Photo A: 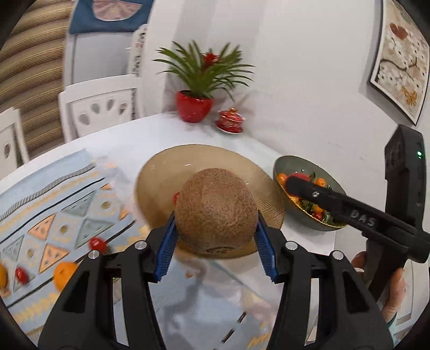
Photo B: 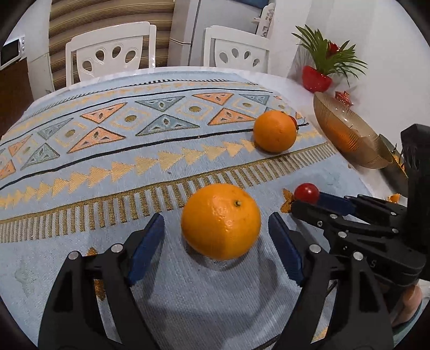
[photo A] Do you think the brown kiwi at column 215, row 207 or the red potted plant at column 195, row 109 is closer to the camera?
the brown kiwi
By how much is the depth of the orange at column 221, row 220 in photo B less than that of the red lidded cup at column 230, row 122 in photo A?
19.8 inches
